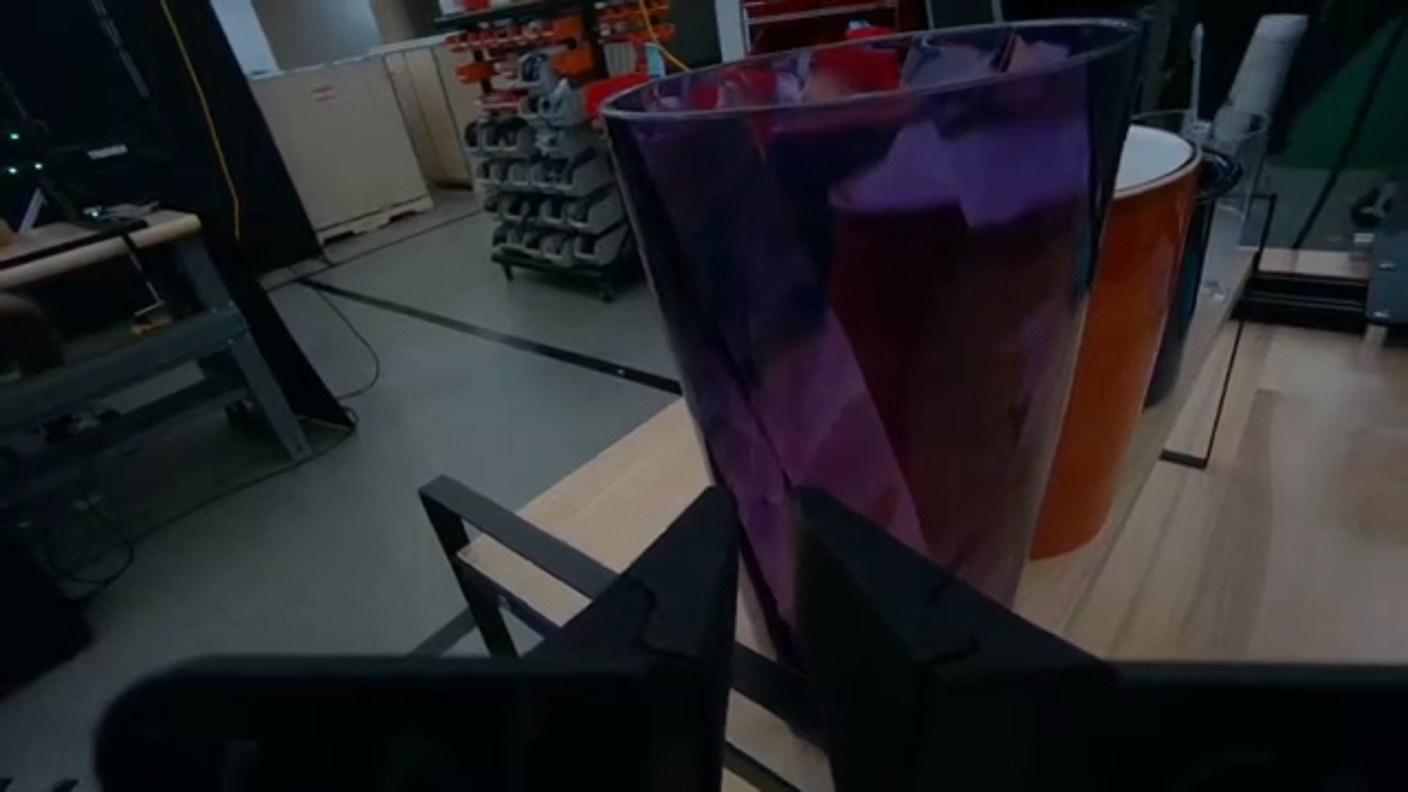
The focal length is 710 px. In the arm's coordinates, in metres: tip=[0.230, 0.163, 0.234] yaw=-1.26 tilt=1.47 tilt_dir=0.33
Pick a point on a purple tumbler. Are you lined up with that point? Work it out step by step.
Purple tumbler: pixel (883, 287)
Going straight down, the gripper lands: below the picture
Offset right in the picture ≈ 0.020 m
Offset up in the picture ≈ 0.010 m
Picture right, in the arm's axes = (cos(yaw), sin(yaw)) = (cos(-1.26), sin(-1.26)) = (0.306, -0.952)
Picture up, in the arm's axes = (-sin(yaw), cos(yaw)) = (0.952, 0.306)
Move = offset right · picture right + offset up · picture up = 0.020 · (0.306, -0.952) + 0.010 · (0.952, 0.306) = (0.016, -0.016) m
Goal = tip + move = (0.230, 0.163) + (0.016, -0.016) = (0.246, 0.147) m
Distance to move = √(0.016² + (-0.016)²) = 0.023 m
Lined up (within 0.02 m)? 0.023 ≥ 0.02, so no
